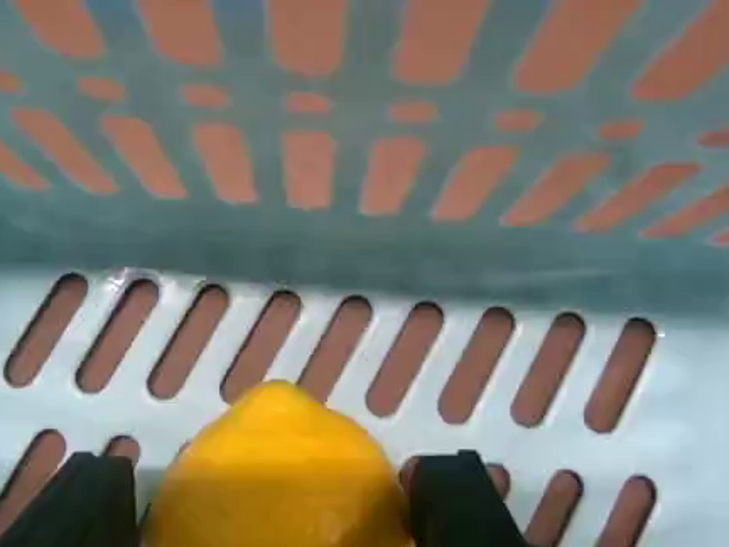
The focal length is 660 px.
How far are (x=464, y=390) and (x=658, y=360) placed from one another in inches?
2.36

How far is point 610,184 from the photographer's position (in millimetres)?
150

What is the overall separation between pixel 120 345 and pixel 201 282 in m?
0.031

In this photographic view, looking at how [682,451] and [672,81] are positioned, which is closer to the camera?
[672,81]

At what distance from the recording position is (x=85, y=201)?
7.14 inches

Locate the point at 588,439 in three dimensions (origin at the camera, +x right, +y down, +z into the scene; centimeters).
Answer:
(6.6, 4.9, 19.9)

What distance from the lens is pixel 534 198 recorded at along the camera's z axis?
6.33 inches

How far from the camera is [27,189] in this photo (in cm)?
17.3

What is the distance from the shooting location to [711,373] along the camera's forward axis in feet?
0.669

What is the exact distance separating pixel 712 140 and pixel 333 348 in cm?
11.5

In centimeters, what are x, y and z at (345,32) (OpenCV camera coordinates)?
(-0.3, -3.6, 9.8)

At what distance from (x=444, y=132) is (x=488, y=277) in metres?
0.084

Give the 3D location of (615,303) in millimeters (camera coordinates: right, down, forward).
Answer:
(77, 9, 206)

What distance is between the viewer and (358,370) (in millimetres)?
198

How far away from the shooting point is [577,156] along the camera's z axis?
0.445ft

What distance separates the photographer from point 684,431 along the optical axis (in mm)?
201

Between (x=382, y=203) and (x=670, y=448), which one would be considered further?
(x=670, y=448)

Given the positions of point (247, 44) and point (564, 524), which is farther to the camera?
point (564, 524)

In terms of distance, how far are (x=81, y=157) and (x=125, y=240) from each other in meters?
0.049

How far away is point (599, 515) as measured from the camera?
196mm

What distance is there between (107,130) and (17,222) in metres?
0.078

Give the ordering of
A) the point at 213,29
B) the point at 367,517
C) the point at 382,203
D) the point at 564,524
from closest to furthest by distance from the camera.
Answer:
the point at 213,29 < the point at 367,517 < the point at 382,203 < the point at 564,524

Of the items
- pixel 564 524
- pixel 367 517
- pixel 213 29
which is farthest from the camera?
pixel 564 524
